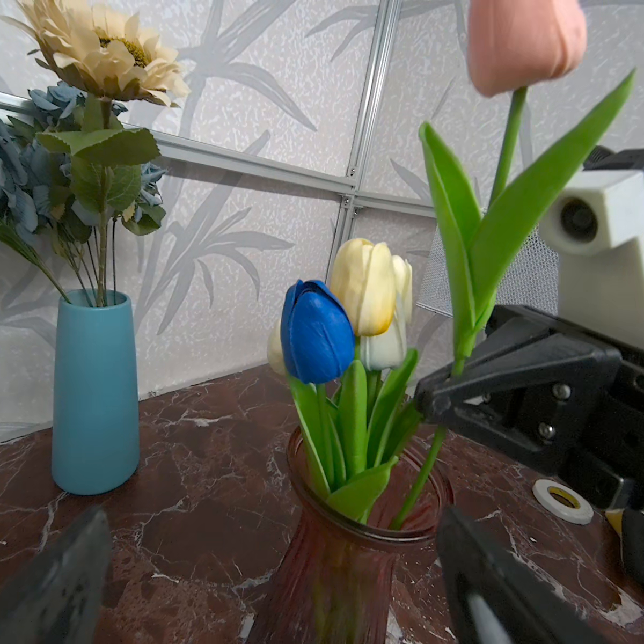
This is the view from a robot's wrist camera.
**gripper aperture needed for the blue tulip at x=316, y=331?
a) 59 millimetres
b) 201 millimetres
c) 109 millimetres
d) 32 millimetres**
d) 32 millimetres

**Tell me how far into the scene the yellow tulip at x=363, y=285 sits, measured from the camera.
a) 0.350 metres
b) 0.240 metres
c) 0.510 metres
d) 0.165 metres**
d) 0.165 metres

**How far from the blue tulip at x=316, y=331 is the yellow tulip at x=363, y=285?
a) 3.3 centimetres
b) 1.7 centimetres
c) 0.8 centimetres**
a) 3.3 centimetres

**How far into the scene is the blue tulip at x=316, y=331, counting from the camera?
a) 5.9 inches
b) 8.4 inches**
a) 5.9 inches

